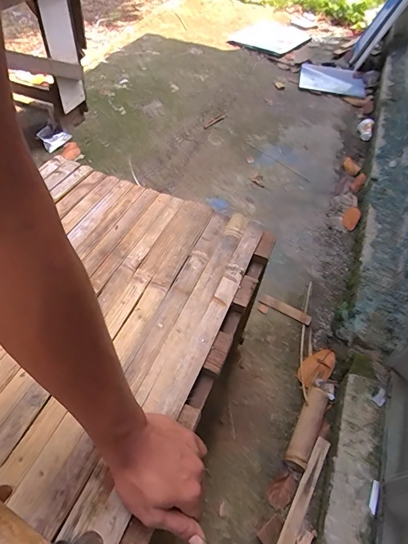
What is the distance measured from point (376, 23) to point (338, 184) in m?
1.342

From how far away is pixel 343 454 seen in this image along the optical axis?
0.741 meters

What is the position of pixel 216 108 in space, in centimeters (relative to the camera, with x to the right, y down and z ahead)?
(6.0, -80.2, 172.3)

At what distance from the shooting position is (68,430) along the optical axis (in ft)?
1.291

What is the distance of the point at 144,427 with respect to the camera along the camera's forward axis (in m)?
0.349

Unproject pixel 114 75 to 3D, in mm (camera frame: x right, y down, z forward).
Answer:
(-480, -1056, 1886)

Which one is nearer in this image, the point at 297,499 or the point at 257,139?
the point at 297,499

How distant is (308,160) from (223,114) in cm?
48.4

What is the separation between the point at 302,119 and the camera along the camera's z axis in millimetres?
1730

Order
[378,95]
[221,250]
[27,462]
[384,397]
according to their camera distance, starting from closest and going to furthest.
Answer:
[27,462] < [221,250] < [384,397] < [378,95]

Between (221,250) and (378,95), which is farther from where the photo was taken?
(378,95)

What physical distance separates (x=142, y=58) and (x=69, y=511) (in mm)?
2274

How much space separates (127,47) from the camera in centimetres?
217.3

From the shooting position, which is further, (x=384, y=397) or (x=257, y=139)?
(x=257, y=139)

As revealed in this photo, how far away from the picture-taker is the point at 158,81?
6.118 ft

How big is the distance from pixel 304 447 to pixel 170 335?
50.3cm

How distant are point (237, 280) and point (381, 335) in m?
0.548

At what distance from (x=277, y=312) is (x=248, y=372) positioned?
8.22 inches

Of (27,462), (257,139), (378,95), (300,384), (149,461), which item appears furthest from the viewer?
(378,95)

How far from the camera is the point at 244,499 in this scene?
28.59 inches

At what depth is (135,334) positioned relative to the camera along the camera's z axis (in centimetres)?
46.7

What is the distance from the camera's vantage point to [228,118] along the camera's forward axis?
1.698m

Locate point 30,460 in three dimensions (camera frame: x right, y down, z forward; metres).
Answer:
(-0.186, 0.201, 0.374)
